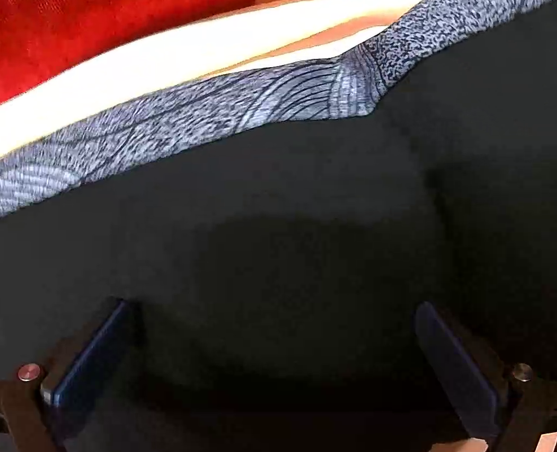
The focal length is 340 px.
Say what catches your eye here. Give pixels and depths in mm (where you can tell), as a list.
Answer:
- cream cloth [139,65]: 161 mm
- black pants [270,245]: 119 mm
- grey patterned side band [172,136]

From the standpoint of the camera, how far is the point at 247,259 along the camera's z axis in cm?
11.9

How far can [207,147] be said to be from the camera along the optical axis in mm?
132

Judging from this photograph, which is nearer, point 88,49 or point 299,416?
point 299,416

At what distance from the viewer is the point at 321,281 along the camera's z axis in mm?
113

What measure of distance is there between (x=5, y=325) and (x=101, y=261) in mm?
76

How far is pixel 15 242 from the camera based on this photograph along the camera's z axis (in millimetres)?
136

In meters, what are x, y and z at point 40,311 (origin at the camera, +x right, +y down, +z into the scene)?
(-0.109, 0.042, 0.124)

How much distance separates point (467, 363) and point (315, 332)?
5.1cm

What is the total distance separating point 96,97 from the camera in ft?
0.529

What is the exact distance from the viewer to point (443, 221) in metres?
0.111

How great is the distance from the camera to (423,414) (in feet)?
0.318

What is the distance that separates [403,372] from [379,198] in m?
0.062

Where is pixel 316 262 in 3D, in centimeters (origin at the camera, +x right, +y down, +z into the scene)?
(1.3, 1.3, 11.5)

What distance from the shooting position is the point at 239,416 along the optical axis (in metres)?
0.105

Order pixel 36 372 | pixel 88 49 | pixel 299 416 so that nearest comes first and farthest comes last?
pixel 36 372, pixel 299 416, pixel 88 49

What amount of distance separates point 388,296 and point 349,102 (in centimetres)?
7.5

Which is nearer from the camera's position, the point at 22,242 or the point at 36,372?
the point at 36,372
